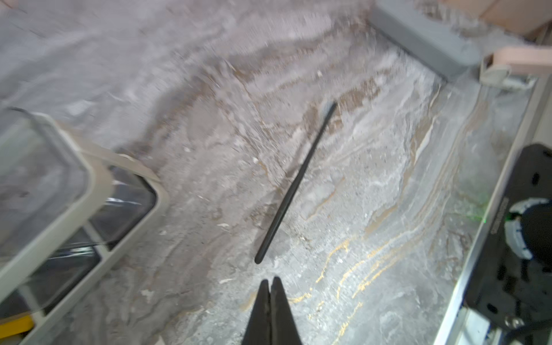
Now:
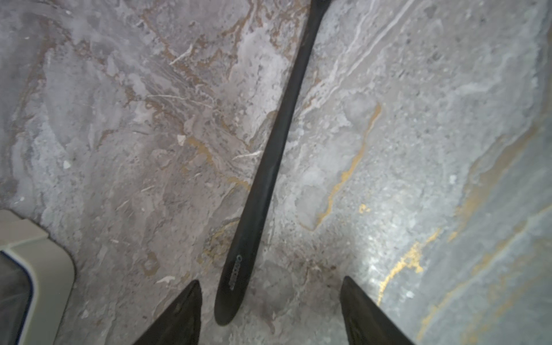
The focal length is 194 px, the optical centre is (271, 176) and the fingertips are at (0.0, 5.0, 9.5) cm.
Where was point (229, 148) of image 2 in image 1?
[277, 172]
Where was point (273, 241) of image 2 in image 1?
[286, 220]
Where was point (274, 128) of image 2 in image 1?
[300, 171]
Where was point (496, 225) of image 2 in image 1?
[378, 239]
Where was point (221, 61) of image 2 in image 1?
[284, 135]
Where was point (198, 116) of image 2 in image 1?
[267, 153]
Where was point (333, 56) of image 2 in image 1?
[330, 151]
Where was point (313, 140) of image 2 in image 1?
[315, 181]
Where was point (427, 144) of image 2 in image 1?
[359, 198]
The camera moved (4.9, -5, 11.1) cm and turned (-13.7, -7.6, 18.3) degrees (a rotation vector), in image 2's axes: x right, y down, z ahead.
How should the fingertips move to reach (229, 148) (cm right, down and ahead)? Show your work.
Same point in image 1: (277, 172)
Lens distortion: small
Corrected for the turn = (277, 172) rotated by (13.7, 7.6, -18.3) degrees = (294, 119)
Shift in x = 294 − 229 = 65 px
Pixels from centre = 294 − 271 = 23 px
Depth = (focal length × move right − pixels from centre × move ahead) / shift = (194 × 4.9 − 23 × 11.1) / 65 = (950.6 − 255.3) / 65 = 695.3 / 65 = 10.7 cm
Right of the camera = (x − centre x) × depth / focal length = (229 − 271) × 10.7 / 194 = -2.3 cm
Down from the camera = (y − centre y) × depth / focal length = (148 − 176) × 10.7 / 194 = -1.5 cm
From the fingertips = (right, down, depth) − fingertips = (-2.3, -1.5, 10.7) − (0.0, 5.0, 9.5) = (-2.3, -6.5, 1.2) cm
Would closing now pinch that exact spot? no
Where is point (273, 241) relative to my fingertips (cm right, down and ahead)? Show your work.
Same point in image 1: (286, 220)
Lens distortion: small
Corrected for the turn = (286, 220) rotated by (13.7, 7.6, -18.3) degrees = (317, 163)
Shift in y = 163 − 241 = -78 px
Pixels from centre = 163 − 176 = -13 px
Depth = (focal length × move down − pixels from centre × move ahead) / shift = (194 × (-5) − (-13) × 11.1) / (-78) = (-970 − (-144.3)) / (-78) = -825.7 / (-78) = 10.6 cm
Right of the camera ≈ 0.1 cm
Down from the camera ≈ 3.4 cm
From the fingertips = (right, down, depth) − fingertips = (0.1, 3.4, 10.6) − (0.0, 5.0, 9.5) = (0.1, -1.6, 1.1) cm
Would closing now pinch that exact spot? no
